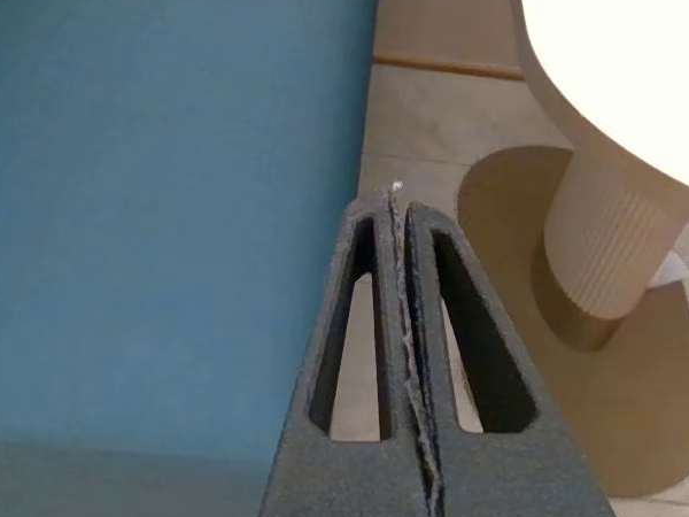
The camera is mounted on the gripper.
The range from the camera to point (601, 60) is 41.0 cm.
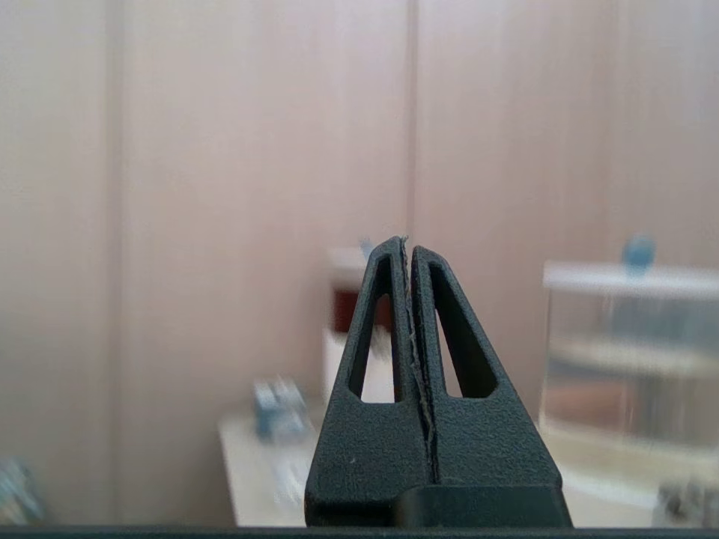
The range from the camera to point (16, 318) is 104.8 cm.
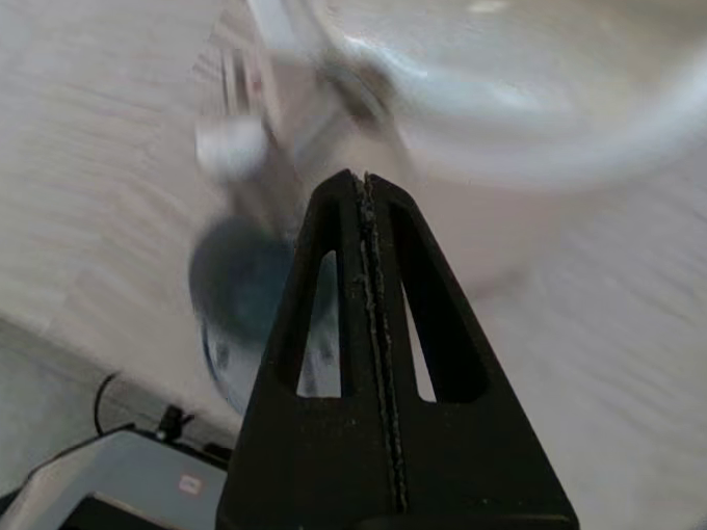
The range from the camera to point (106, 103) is 48.3 cm.
